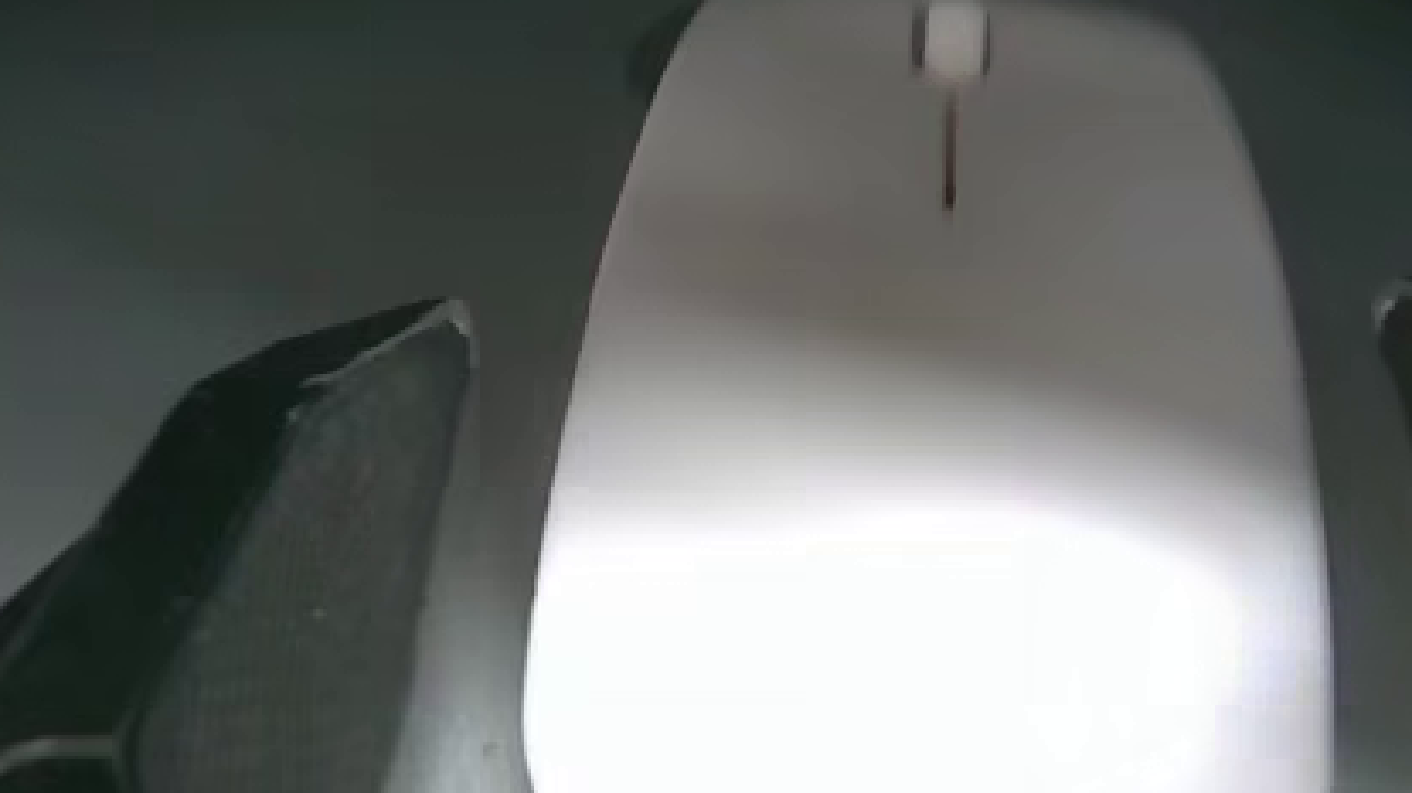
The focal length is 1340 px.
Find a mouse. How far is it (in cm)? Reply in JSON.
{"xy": [930, 709], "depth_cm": 8.3}
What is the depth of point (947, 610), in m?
0.087
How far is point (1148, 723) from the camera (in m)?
0.082
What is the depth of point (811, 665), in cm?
8.5
